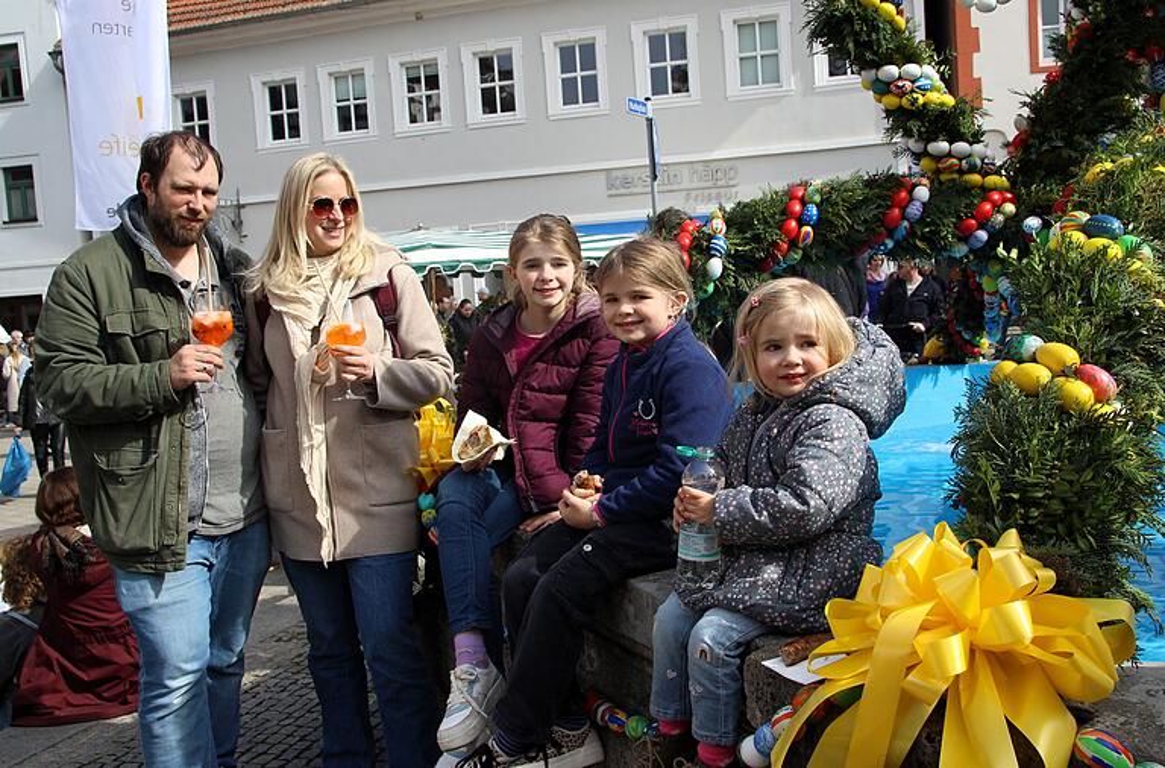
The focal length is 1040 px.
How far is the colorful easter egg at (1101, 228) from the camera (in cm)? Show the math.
Edge pixels: (1083, 224), (1124, 229)
True size ≈ 12.1 cm
Size in the image = √((1124 − 1083)² + (229 − 224)²) = 41 px
Depth = focal length × true size ÷ size in the image = 1040 × 12.1 ÷ 41 = 306.9 cm
